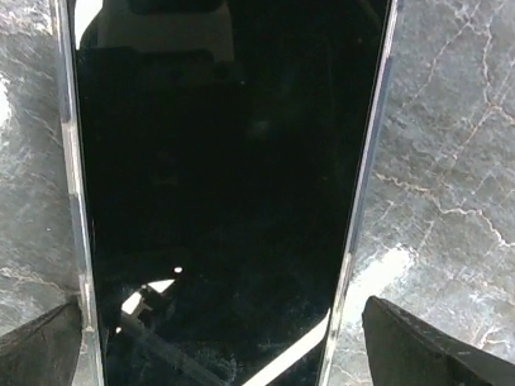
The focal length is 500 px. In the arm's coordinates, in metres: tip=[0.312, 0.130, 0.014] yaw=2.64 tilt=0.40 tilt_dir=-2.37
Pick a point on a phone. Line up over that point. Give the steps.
Phone: pixel (225, 172)
Going straight down, the gripper lands at: (220, 311)
Offset right in the image: about 0.001 m
Offset up in the image: about 0.045 m
Image right, in the arm's axes = (cos(yaw), sin(yaw)) = (cos(2.64), sin(2.64)) = (-0.877, 0.481)
Image up, in the arm's axes = (-sin(yaw), cos(yaw)) = (-0.481, -0.877)
Move = offset right * image right + offset up * image up = 0.001 * (-0.877, 0.481) + 0.045 * (-0.481, -0.877) = (-0.023, -0.039) m
Target = tip + move = (0.312, 0.130) + (-0.023, -0.039) = (0.289, 0.091) m
Length of the move = sqrt((-0.023)^2 + (-0.039)^2) = 0.045 m
Already lined up (within 0.02 m)? 0.045 >= 0.02, so no
